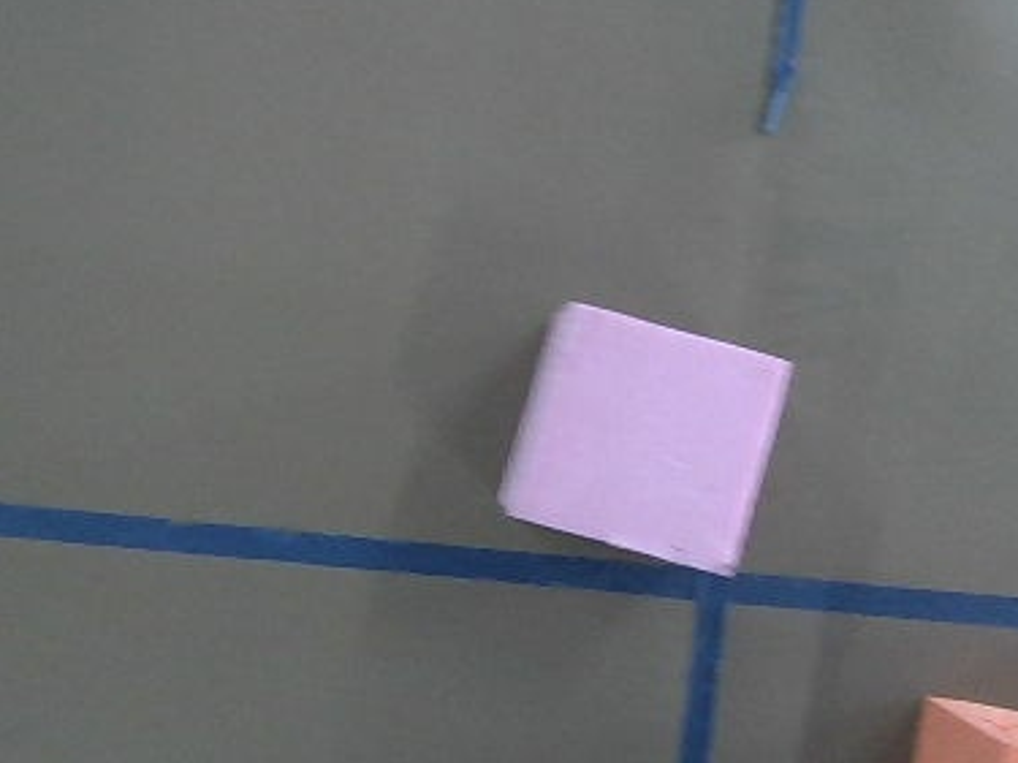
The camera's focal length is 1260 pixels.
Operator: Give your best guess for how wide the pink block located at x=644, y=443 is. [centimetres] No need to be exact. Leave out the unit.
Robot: 7
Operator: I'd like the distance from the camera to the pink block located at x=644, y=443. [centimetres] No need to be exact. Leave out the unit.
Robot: 33
